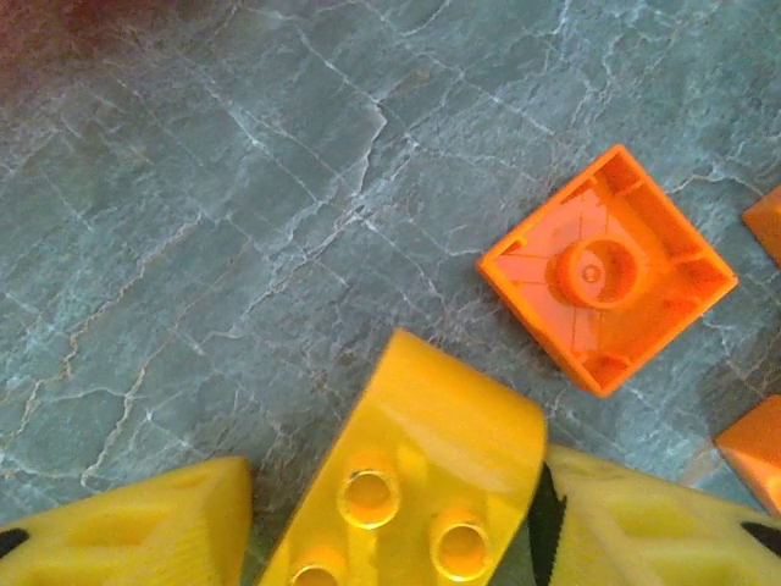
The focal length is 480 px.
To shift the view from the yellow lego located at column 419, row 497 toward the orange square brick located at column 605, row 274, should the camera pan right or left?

right

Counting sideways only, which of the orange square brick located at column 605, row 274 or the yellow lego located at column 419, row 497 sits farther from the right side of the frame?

the yellow lego

